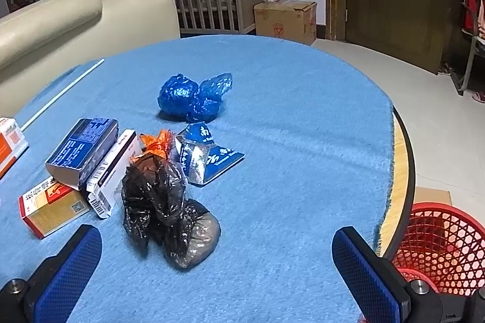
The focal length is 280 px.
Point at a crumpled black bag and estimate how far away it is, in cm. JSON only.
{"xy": [165, 211], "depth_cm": 22.5}
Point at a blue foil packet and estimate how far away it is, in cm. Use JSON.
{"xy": [206, 156], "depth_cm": 35.1}
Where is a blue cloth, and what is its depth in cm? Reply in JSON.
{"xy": [301, 143], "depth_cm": 37.5}
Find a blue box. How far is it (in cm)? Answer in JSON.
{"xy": [82, 152], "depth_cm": 28.9}
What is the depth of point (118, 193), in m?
0.333
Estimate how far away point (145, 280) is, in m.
0.245
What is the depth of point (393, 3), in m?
1.743
